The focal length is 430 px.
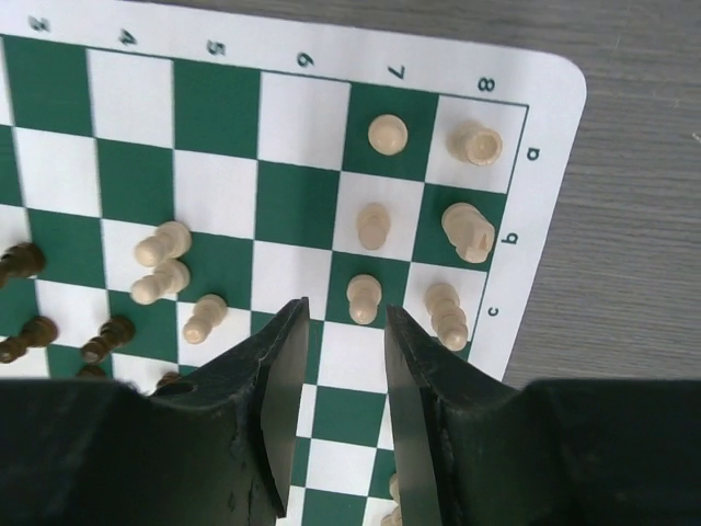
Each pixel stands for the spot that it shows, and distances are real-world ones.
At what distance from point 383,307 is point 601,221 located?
10.6 centimetres

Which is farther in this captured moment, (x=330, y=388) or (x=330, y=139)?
(x=330, y=388)

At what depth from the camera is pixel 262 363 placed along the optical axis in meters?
0.09

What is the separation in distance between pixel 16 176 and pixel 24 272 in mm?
44

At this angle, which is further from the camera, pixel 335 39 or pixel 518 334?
pixel 518 334

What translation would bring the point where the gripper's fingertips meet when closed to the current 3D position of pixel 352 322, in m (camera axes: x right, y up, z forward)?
(0.003, -0.012, 0.063)

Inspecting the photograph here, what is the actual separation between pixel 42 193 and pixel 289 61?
0.432 ft

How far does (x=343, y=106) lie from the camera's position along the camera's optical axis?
0.18 meters

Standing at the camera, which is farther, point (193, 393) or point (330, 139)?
point (330, 139)

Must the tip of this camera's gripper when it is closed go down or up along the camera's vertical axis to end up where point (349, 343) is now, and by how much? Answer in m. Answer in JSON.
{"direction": "down", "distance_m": 0.023}

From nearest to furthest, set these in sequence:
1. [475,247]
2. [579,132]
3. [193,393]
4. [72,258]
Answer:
[193,393] < [475,247] < [579,132] < [72,258]

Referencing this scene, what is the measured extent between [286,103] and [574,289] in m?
0.16

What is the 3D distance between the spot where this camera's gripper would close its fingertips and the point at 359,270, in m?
0.06

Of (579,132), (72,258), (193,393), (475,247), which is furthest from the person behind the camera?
(72,258)

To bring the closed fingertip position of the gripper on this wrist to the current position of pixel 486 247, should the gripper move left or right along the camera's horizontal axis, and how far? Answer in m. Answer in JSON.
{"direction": "right", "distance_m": 0.052}

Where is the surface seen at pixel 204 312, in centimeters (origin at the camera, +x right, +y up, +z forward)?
(-6.8, -2.3, 19.8)

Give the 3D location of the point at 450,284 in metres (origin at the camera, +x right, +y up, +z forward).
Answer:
(0.046, -0.010, 0.202)

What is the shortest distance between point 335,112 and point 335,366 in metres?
0.12

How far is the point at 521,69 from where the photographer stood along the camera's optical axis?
170 mm

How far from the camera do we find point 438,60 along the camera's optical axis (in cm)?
17.1

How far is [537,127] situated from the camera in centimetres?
17.7

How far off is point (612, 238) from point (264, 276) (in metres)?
0.16

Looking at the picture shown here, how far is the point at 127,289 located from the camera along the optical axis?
0.21m

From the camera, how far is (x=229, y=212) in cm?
19.6

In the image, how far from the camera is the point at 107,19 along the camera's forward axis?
0.17 m

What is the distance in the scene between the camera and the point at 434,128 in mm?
180

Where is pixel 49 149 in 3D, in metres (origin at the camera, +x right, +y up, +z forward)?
(-0.136, 0.051, 0.191)
